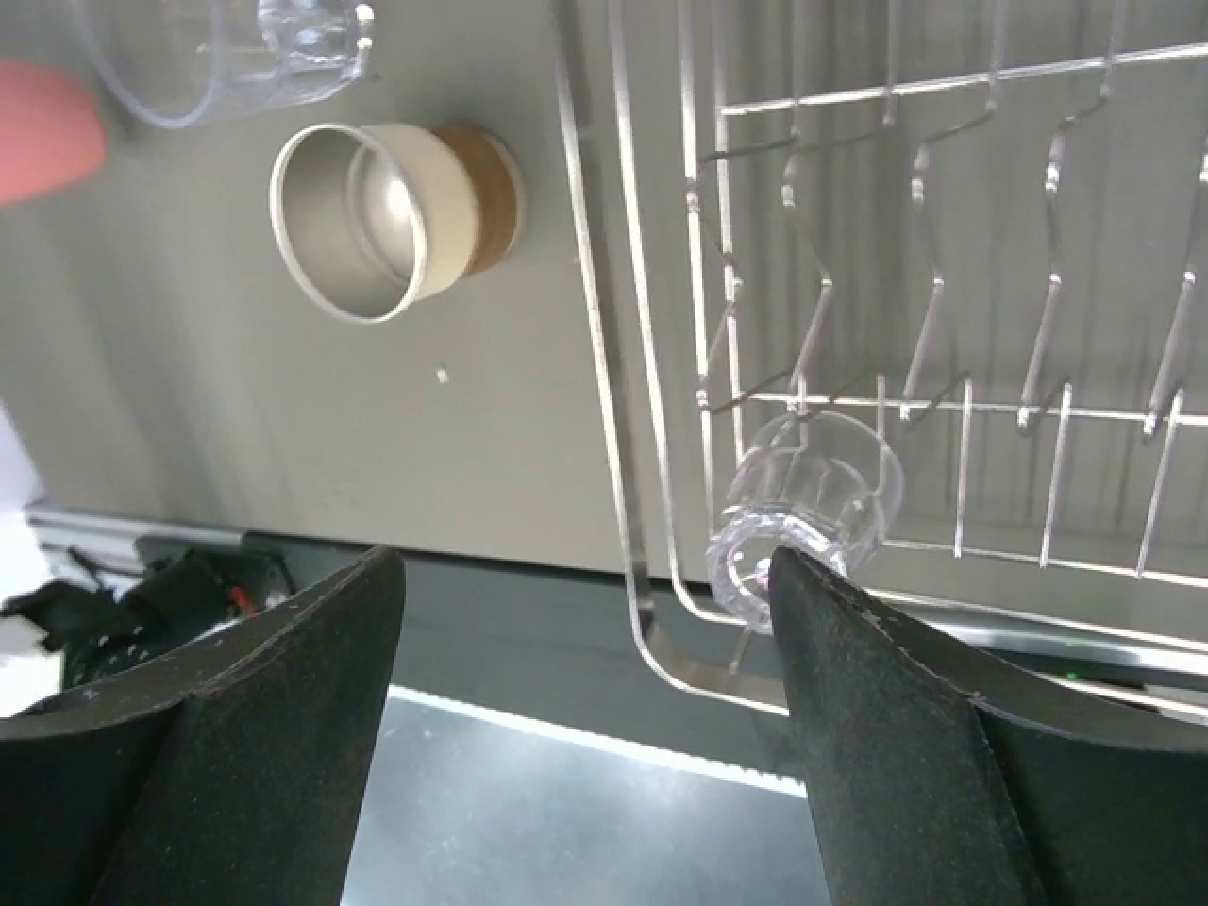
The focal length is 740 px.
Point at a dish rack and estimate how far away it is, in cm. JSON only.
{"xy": [920, 221], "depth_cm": 26.9}
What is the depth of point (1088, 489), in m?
0.28
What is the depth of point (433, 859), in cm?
65.4
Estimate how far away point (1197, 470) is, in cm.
26.3
